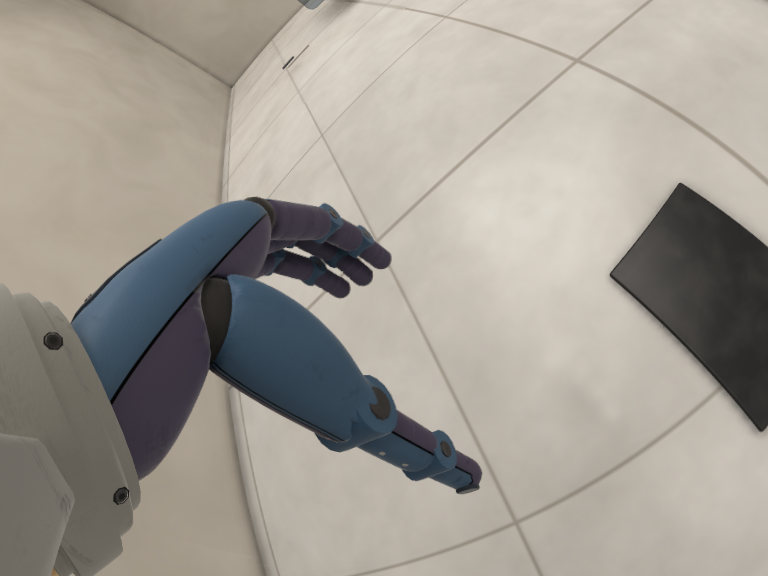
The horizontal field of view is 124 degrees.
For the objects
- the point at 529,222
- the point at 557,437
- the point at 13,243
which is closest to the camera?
the point at 557,437

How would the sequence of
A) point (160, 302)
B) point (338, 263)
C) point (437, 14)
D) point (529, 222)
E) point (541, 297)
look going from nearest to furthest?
point (160, 302) < point (338, 263) < point (541, 297) < point (529, 222) < point (437, 14)

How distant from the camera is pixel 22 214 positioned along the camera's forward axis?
56.2cm

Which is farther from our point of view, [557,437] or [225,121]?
[225,121]

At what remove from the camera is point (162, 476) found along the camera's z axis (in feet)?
1.77

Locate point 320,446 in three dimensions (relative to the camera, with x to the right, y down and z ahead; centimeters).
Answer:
(-10.9, 27.3, 56.5)

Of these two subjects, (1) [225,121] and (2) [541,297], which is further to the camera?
(1) [225,121]

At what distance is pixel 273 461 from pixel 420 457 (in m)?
0.64

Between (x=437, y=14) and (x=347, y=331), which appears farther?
(x=437, y=14)

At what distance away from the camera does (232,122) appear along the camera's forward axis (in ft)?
6.18

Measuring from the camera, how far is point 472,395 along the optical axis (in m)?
0.43

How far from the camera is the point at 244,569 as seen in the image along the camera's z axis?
51.7 cm

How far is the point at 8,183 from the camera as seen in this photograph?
547 mm

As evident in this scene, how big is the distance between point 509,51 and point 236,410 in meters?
1.01

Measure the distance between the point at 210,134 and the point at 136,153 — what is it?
0.69 m

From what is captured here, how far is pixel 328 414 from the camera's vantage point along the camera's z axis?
0.09 m

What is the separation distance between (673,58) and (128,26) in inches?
131.36

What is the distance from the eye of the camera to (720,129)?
0.941ft

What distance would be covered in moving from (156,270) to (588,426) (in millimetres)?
404

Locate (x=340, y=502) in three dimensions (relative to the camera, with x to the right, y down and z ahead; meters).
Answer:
(-0.070, 0.344, 0.497)

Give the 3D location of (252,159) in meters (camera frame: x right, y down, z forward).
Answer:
(-0.527, -0.515, 1.298)

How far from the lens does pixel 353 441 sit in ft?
0.34

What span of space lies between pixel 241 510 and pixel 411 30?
1.33m
